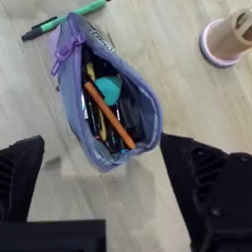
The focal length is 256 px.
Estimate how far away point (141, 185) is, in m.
0.39
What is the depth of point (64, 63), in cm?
30.8
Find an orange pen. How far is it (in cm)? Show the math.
Location: (109, 115)
Edge pixels: (86, 82), (133, 147)
Apparent size = √((133 − 86)² + (147 − 82)²) = 80 px
Actual size ≈ 11.1 cm
Distance from the camera = focal length × actual size ÷ apparent size = 256 × 11.1 ÷ 80 = 35.5 cm
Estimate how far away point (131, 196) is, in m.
0.39
